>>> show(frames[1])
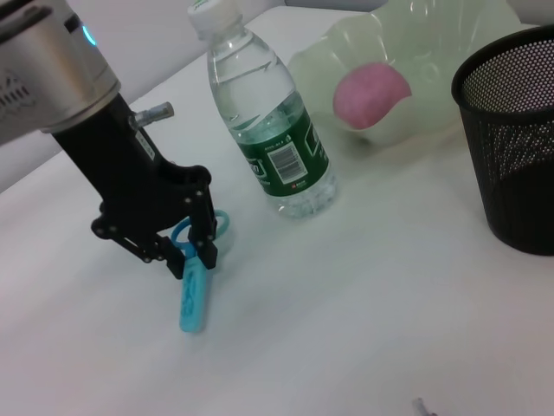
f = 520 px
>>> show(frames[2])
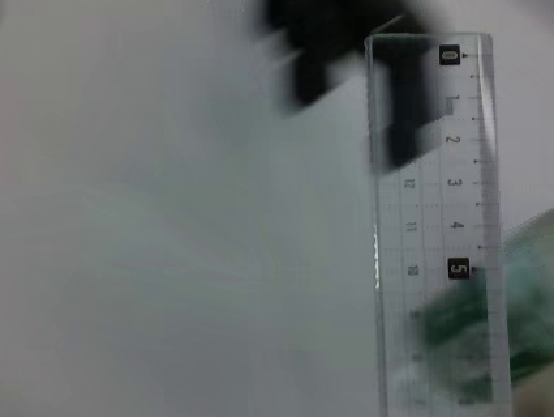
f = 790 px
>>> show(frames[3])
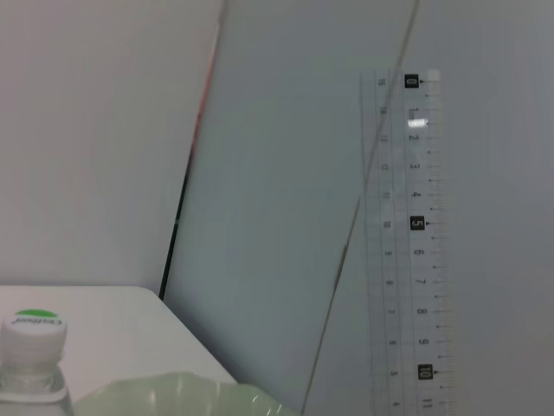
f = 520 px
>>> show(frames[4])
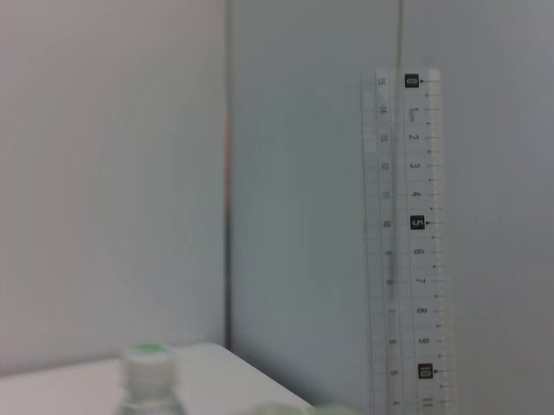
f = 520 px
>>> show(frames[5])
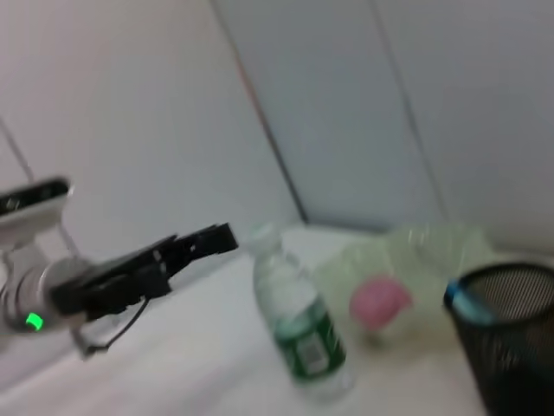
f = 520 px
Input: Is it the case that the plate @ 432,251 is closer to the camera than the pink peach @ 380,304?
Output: No.
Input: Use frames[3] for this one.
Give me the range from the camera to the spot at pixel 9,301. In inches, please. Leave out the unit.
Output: 26.4
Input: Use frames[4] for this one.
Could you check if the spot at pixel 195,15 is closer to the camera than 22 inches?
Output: No.
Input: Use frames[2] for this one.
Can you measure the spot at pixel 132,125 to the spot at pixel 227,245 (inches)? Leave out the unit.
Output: 3.3
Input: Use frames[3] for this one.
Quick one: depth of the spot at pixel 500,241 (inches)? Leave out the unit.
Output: 15.0
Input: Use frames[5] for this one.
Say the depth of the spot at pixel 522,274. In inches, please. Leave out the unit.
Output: 15.5
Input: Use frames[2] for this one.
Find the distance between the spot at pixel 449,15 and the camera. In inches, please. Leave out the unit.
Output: 27.7
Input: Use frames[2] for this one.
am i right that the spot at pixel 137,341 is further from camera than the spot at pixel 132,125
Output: No.
